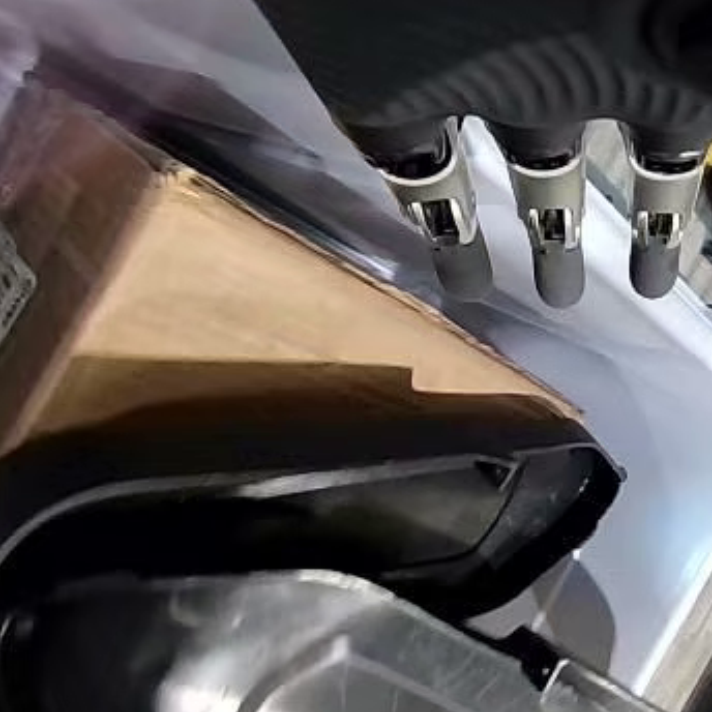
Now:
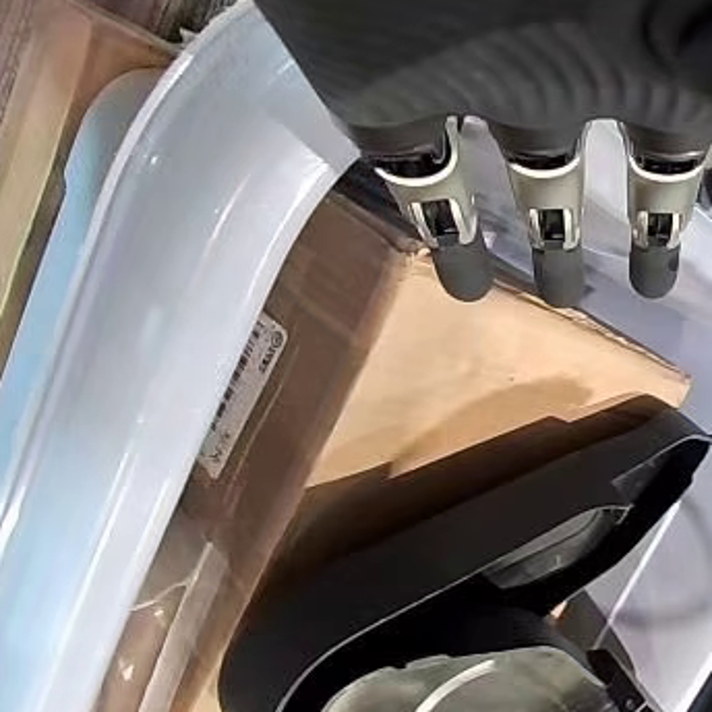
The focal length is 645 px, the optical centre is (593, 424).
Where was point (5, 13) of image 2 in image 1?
out of view
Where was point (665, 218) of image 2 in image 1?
on the gripper
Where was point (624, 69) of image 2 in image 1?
on the gripper
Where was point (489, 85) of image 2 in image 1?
on the gripper
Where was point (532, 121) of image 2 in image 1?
on the gripper
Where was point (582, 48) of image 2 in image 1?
on the gripper
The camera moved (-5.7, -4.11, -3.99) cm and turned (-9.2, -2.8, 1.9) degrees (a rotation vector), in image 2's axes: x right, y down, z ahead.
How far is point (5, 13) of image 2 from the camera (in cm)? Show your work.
Same point in image 1: out of view, so can't triangulate
Depth ≈ 46.0 cm
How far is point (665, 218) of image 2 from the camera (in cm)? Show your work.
Same point in image 1: it moves with the camera, so can't triangulate
Depth ≈ 15.4 cm
